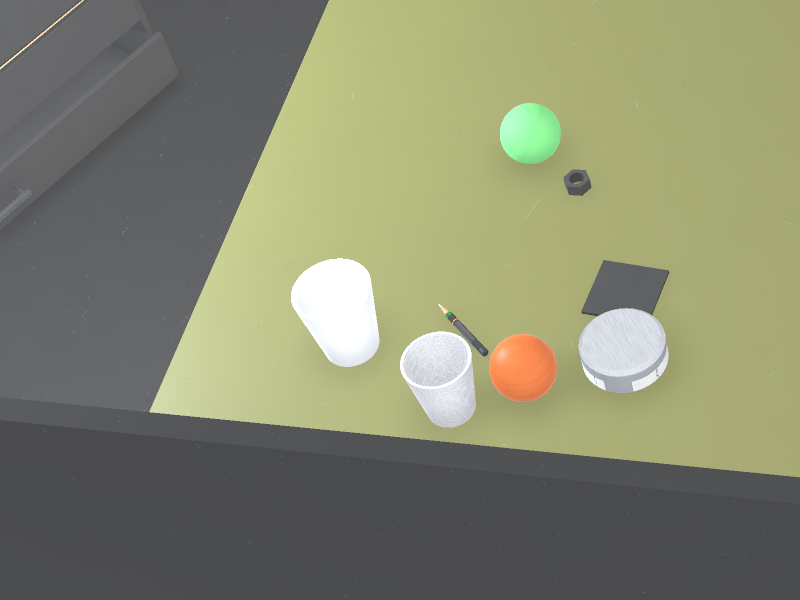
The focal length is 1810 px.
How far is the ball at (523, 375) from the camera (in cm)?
175.6
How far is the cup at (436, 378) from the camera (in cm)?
179.1
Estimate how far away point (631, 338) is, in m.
1.758
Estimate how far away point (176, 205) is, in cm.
301.3
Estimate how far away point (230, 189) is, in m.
3.009
